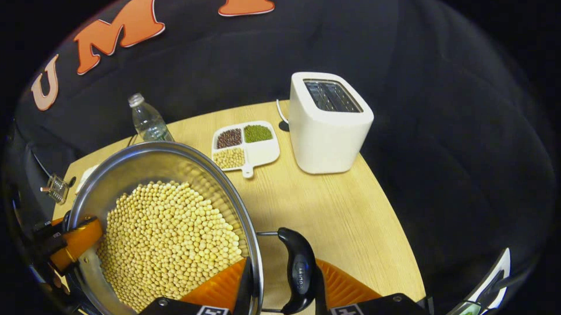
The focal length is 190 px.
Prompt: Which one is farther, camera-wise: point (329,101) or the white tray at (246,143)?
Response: the white tray at (246,143)

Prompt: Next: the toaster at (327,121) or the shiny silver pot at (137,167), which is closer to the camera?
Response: the shiny silver pot

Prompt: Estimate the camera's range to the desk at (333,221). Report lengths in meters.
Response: 0.32 meters

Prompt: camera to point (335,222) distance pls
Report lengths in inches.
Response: 13 inches

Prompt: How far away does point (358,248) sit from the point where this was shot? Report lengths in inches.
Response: 11 inches

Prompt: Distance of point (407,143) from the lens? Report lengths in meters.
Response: 0.66 meters

